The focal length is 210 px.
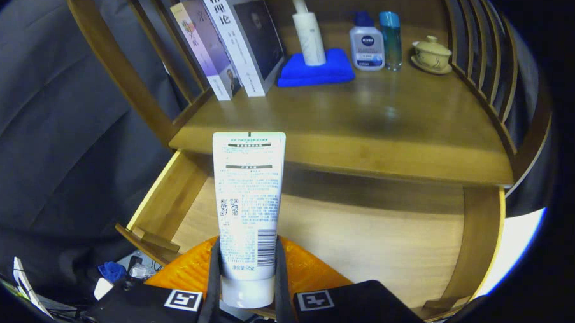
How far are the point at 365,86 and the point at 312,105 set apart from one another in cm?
10.4

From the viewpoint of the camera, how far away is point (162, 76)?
65.7 cm

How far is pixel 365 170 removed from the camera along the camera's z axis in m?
0.21

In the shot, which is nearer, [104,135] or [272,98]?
[272,98]

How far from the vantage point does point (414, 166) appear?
198mm

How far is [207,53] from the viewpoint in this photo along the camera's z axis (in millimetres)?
280

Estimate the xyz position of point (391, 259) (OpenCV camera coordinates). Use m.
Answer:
(0.147, 0.149, 0.228)

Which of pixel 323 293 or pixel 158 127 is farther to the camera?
pixel 158 127

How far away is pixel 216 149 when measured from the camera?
9.9cm

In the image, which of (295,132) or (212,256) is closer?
(212,256)

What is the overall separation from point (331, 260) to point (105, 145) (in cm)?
87.1

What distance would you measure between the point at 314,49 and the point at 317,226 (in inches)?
13.51

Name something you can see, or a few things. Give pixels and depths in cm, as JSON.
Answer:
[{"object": "pulled-open wooden drawer", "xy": [369, 237], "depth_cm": 25.8}, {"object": "white pump bottle", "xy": [308, 30], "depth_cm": 30.2}, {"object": "white tube", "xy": [248, 199], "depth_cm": 10.5}, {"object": "blue cloth", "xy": [316, 72], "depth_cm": 33.3}, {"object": "blue bottle", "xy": [390, 39], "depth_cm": 27.3}, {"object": "small white bottle", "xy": [366, 46], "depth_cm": 29.7}]

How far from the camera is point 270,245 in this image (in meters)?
0.11

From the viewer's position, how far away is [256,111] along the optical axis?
12.73 inches

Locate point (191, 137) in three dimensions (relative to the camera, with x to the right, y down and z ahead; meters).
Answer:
(-0.156, -0.045, 0.315)

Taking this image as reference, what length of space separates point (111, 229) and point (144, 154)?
1.524 ft

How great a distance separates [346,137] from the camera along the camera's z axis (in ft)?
0.82
